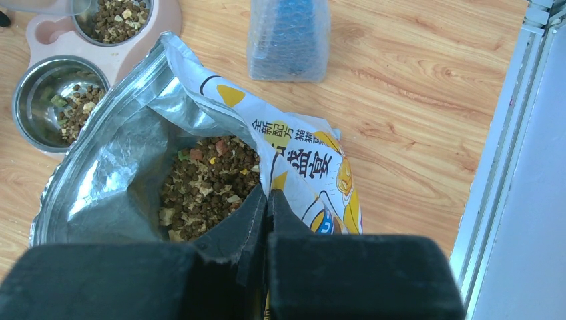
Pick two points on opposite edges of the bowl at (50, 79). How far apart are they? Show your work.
True span ≈ 13.1 cm
Opposite edges: (26, 139), (82, 58)
Apparent span = sqrt((82 - 26)^2 + (139 - 58)^2) = 98 px
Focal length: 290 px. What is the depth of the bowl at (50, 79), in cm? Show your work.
Distance = focal length * true span / apparent span = 290 * 13.1 / 98 = 38.8 cm
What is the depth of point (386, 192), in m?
0.42
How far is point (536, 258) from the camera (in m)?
0.39
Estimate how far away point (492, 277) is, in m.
0.45
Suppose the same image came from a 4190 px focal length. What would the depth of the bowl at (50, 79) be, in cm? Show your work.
Distance = focal length * true span / apparent span = 4190 * 13.1 / 98 = 560.1 cm
